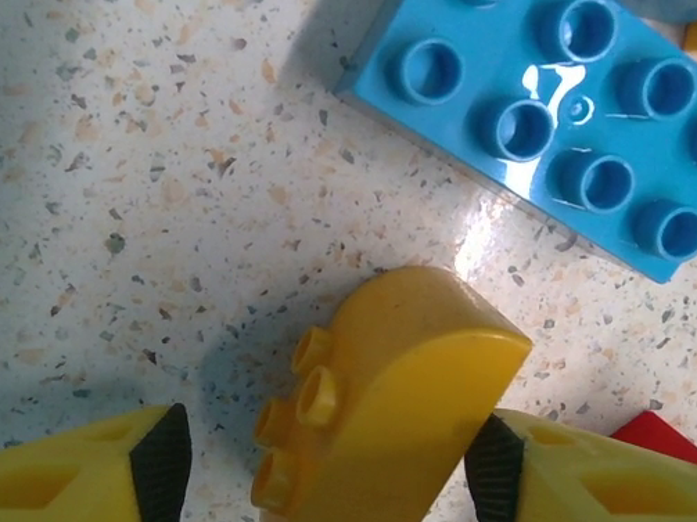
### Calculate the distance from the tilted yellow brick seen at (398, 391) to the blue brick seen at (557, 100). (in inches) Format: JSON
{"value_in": 2.0}

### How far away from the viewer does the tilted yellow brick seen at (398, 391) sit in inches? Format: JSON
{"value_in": 3.0}

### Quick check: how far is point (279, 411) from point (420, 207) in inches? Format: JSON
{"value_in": 1.8}

